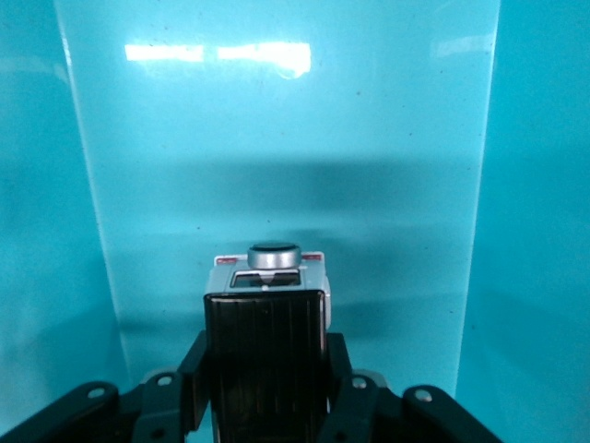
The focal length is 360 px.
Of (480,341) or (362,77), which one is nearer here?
(362,77)

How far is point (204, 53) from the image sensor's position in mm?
178

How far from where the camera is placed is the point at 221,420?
5.28 inches

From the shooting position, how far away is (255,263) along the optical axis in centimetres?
14.4

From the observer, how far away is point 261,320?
0.129 m

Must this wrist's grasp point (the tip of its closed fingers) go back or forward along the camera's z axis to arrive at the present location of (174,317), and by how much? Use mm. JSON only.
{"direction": "forward", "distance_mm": 51}

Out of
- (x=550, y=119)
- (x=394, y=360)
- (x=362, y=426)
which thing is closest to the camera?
(x=362, y=426)

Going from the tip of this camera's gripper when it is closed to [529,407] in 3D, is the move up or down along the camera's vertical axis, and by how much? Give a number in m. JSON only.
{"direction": "down", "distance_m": 0.035}

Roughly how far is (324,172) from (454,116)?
0.257ft

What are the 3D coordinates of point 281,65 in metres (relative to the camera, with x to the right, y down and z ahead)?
(-0.008, -0.081, 0.183)

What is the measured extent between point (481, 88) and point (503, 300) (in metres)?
0.118

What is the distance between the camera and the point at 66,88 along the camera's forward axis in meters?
0.174

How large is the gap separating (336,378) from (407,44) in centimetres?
16.5

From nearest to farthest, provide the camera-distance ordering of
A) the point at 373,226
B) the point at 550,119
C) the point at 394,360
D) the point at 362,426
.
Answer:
the point at 362,426 → the point at 550,119 → the point at 373,226 → the point at 394,360

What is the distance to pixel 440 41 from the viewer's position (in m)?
0.186

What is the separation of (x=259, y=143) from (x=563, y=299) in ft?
0.537

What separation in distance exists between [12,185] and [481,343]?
0.255m

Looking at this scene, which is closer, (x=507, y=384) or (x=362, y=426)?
(x=362, y=426)

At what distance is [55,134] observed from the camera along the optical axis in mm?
166

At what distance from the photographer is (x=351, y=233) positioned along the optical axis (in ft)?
0.687

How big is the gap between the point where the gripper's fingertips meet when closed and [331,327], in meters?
0.069

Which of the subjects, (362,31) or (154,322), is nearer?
(362,31)

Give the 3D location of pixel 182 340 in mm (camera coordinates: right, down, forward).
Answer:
(-70, 72, 219)

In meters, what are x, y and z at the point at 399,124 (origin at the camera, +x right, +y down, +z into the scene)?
(0.056, -0.054, 0.195)

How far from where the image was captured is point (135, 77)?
0.178 m

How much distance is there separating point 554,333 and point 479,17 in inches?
6.37

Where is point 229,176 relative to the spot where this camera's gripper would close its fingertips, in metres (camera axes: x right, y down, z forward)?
(-0.026, -0.085, 0.031)
